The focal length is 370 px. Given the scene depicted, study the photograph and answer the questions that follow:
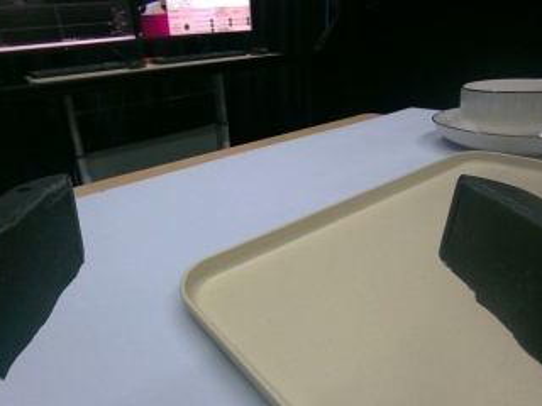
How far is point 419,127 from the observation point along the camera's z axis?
1.994 ft

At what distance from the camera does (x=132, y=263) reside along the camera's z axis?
0.892 feet

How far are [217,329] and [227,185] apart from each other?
0.793 ft

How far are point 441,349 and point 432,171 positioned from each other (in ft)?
0.82

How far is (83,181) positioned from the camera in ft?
5.28

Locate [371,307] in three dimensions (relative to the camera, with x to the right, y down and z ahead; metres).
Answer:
(0.058, 0.061, 0.220)

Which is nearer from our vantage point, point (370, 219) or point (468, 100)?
point (370, 219)

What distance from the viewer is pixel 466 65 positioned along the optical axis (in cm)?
101.5

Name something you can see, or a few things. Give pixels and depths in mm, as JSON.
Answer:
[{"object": "bowl", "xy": [519, 104], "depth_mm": 462}]

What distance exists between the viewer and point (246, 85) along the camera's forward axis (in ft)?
6.46

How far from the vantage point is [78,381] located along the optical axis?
6.86 inches

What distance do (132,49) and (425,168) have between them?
61.78 inches

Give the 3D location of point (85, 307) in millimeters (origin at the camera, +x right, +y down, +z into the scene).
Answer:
(-120, 67, 226)

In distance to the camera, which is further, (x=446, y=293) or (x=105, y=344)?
(x=446, y=293)

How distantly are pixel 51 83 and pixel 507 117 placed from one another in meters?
1.09

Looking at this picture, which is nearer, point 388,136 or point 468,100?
point 468,100

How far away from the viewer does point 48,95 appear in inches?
39.40

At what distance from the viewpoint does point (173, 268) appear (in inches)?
10.42
